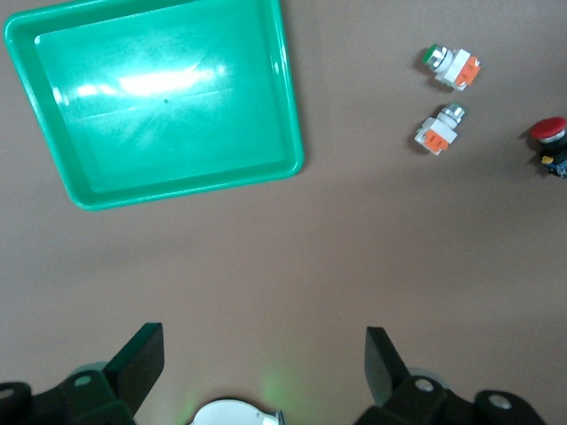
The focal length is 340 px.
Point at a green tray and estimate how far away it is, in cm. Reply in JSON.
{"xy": [292, 133], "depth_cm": 44.7}
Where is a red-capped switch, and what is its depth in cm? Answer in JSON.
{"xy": [549, 133], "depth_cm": 44.0}
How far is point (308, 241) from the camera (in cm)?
53.0
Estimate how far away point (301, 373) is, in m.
0.62
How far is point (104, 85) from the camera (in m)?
0.45
